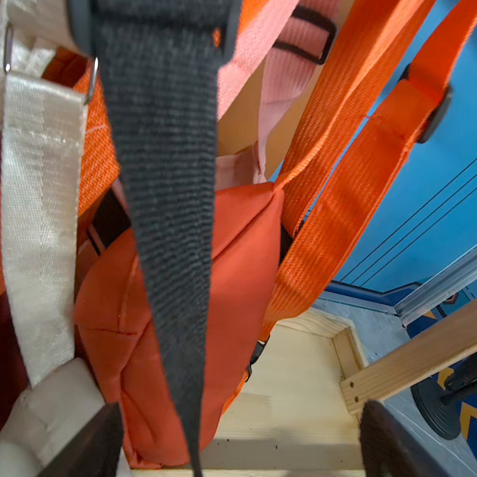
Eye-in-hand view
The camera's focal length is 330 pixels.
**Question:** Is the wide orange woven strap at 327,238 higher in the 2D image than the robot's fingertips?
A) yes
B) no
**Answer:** A

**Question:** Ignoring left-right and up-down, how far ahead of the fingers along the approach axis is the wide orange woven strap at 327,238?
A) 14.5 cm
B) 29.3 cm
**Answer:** A

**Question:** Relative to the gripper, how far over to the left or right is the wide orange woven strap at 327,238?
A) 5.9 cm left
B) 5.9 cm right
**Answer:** B

